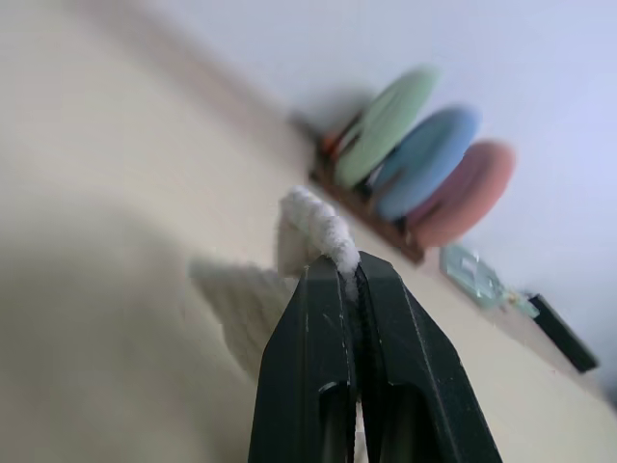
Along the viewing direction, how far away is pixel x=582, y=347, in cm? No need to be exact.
77 cm
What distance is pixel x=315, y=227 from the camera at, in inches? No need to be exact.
4 in
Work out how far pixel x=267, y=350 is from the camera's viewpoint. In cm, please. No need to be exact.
6 cm
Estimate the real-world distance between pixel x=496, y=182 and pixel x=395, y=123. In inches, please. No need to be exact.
6 in
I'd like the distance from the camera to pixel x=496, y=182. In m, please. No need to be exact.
0.46 m
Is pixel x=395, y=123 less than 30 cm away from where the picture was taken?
nope
